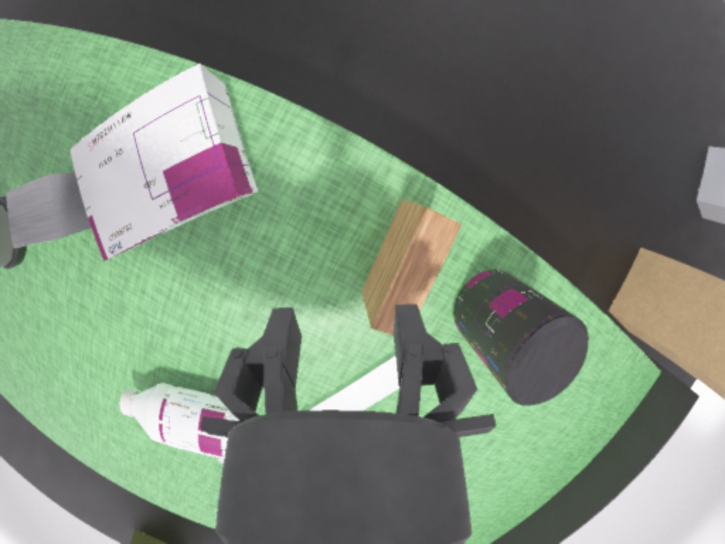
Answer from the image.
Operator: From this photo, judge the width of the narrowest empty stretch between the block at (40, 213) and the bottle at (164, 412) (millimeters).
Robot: 163 mm.
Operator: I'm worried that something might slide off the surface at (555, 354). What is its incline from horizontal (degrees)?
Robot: 0 degrees.
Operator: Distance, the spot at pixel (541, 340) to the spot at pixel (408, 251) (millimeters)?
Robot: 101 mm.
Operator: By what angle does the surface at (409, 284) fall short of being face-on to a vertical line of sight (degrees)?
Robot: 0 degrees.
